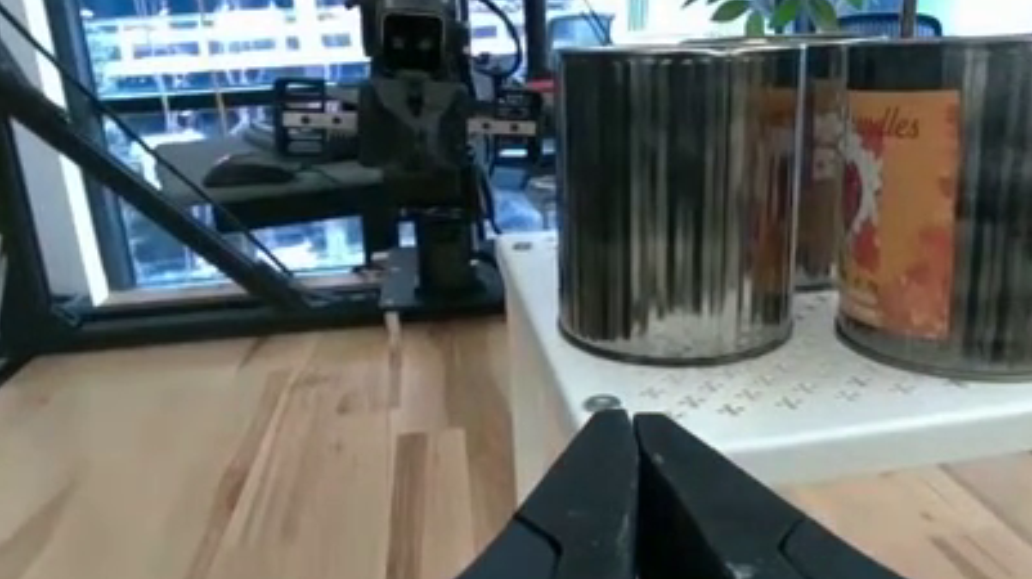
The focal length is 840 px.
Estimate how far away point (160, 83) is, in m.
3.311
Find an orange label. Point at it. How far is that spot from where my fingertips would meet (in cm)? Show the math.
Where the fingertips would meet: at (646, 440), depth: about 10.9 cm
Orange label: at (899, 153), depth: about 22.3 cm
Forward = object depth - fingertip depth = 22.3 - 10.9 = 11.4 cm
Right of the fingertips: about 7.9 cm
Down from the fingertips: about -5.7 cm
Total distance = sqrt(forward^2 + right^2 + down^2) = sqrt(11.4^2 + 7.9^2 + (-5.7)^2) = 15.0 cm
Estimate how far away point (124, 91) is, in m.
3.306
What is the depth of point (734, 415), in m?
0.211
